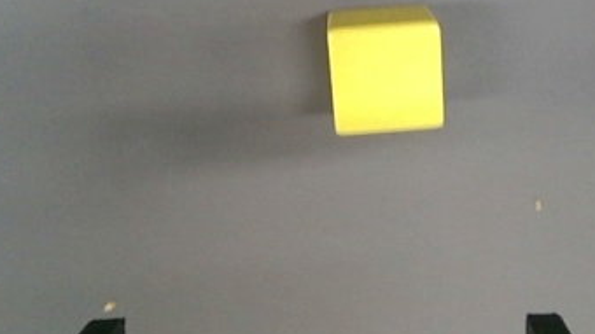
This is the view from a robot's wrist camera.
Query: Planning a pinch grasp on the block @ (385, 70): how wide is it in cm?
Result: around 5.1 cm
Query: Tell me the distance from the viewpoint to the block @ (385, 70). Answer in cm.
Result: around 29.8 cm
